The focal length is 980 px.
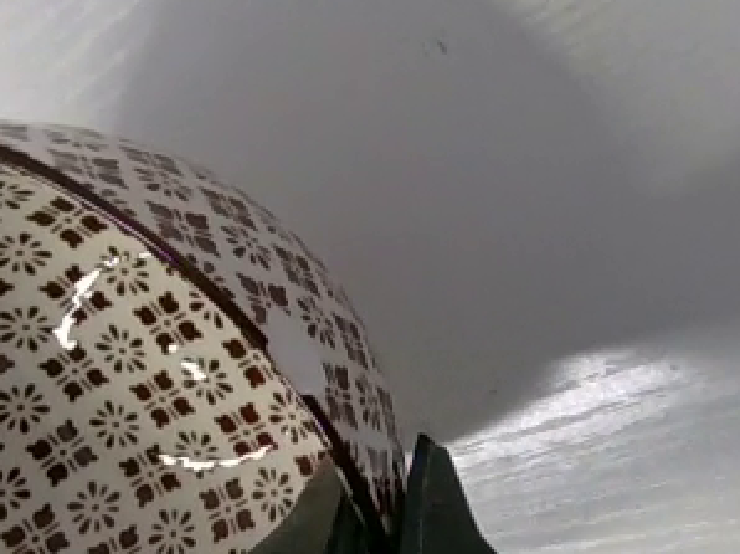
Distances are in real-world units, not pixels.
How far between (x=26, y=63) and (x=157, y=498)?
0.081 metres

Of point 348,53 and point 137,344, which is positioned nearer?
point 348,53

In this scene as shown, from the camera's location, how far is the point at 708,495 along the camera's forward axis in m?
0.157

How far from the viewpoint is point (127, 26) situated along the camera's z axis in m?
0.167

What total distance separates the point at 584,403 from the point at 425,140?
1.99 inches

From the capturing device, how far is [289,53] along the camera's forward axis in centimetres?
15.6

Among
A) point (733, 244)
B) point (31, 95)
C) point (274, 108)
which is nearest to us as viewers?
point (733, 244)

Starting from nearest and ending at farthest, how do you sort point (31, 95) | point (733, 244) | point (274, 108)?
point (733, 244) < point (274, 108) < point (31, 95)

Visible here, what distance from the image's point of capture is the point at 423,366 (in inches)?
6.72

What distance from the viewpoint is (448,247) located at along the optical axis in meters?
0.158

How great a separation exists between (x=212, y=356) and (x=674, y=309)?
0.077 metres

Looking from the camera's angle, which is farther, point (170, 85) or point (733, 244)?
point (170, 85)

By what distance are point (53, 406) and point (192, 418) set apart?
0.080ft

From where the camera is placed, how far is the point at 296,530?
0.104 metres

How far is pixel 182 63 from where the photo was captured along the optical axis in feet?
0.542

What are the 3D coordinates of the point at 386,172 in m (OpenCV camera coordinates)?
(0.003, -0.016, 0.157)

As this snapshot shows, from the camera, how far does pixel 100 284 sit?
0.552 ft

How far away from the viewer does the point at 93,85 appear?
0.575 ft

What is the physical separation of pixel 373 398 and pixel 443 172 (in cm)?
4.2

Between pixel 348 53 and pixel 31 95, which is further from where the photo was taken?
pixel 31 95

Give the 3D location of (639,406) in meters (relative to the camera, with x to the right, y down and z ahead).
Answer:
(0.044, 0.021, 0.156)

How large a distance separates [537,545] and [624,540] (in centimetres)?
1.7

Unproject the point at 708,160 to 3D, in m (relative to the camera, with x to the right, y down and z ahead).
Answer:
(0.047, -0.016, 0.135)
